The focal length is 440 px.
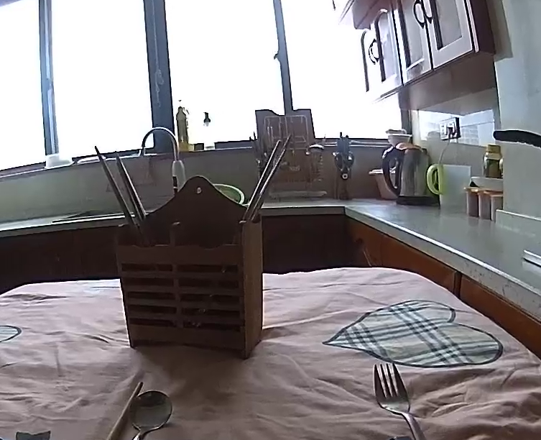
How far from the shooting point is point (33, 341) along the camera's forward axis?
1.463 feet

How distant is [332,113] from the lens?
2.400 m

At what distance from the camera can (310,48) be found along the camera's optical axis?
233.1cm

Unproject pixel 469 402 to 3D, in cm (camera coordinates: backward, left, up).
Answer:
(-30.9, -16.6, -13.5)

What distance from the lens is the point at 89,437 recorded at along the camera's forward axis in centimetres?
26.9

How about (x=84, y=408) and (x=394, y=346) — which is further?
(x=394, y=346)

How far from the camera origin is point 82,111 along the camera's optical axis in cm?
222.9

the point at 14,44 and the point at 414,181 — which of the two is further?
the point at 14,44

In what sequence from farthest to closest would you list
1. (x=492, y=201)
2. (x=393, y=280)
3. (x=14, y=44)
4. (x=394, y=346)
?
(x=14, y=44)
(x=492, y=201)
(x=393, y=280)
(x=394, y=346)

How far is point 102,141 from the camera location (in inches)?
89.31

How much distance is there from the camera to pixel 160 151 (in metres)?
2.235

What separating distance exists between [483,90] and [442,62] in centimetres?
37.1

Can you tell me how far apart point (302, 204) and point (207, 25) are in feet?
3.972

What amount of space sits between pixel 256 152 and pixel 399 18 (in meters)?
0.933

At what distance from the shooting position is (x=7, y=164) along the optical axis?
220.0 cm

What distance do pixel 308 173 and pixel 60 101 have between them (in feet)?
4.555

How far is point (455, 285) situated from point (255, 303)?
1.341 ft

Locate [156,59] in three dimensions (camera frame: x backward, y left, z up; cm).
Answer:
(-221.8, 56.5, 88.1)

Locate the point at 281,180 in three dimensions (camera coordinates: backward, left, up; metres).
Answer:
(-2.123, -0.054, 0.191)

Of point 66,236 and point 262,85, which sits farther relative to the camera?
point 262,85

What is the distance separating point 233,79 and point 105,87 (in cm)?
68.4

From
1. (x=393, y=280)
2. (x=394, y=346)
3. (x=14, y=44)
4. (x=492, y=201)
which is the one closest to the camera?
(x=394, y=346)

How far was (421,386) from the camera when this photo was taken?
338 millimetres
